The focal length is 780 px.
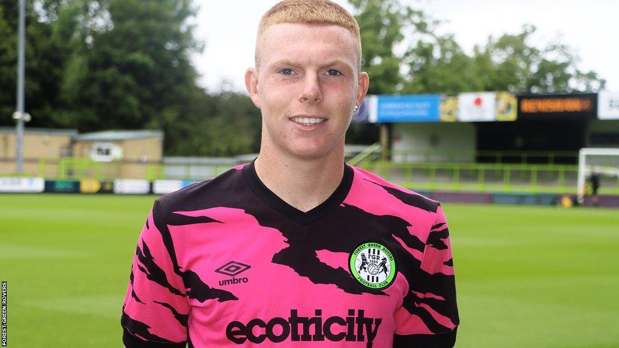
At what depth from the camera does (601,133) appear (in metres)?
41.1

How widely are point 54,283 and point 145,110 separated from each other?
53.4m

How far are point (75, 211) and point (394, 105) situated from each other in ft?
69.2

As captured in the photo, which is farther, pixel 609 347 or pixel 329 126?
pixel 609 347

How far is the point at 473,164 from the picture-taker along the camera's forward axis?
41906 mm

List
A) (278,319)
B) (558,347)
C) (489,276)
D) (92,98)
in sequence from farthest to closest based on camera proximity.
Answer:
(92,98) > (489,276) > (558,347) > (278,319)

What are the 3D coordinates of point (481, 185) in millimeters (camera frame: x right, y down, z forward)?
(8571, 587, 38844)

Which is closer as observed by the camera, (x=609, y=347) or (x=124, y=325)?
(x=124, y=325)

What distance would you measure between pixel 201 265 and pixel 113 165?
142 ft

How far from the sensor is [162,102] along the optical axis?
210 feet

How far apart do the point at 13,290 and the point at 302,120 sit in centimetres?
804

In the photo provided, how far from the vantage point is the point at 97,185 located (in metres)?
38.2

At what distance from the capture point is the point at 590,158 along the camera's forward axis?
3919 centimetres

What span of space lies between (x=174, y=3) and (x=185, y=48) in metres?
3.92

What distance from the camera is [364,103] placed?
4219 centimetres

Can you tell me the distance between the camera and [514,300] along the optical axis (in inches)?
371

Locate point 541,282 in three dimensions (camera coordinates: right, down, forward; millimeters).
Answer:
(3274, 1533, 11008)

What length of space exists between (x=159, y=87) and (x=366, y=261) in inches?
2448

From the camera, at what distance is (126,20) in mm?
62625

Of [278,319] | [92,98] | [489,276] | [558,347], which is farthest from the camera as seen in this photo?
[92,98]

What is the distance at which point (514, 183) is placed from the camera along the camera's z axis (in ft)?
128

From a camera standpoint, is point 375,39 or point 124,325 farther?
point 375,39

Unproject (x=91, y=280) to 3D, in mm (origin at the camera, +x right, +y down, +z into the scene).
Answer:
(-2899, 1411, 10367)
